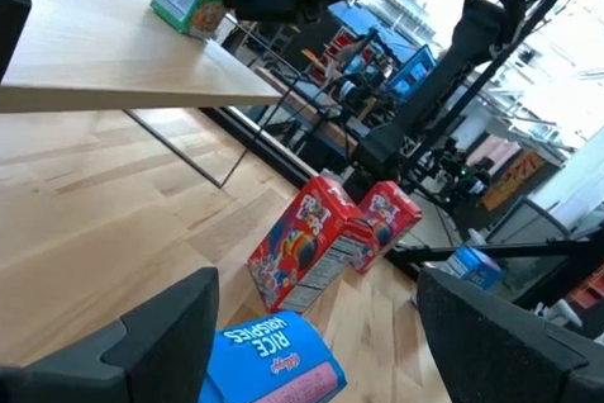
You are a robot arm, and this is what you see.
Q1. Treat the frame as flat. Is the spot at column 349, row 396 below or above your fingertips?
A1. Below

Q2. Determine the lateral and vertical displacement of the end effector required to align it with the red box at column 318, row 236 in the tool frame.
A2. 0.7 in right / 3.5 in down

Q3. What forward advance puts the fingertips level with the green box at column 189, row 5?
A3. About 13.7 in

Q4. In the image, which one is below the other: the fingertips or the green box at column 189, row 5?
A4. The fingertips

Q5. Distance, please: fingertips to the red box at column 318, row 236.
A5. About 10.4 in

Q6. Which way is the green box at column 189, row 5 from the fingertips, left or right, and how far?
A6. 4.2 in left

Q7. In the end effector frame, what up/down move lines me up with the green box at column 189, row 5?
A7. 4.4 in up

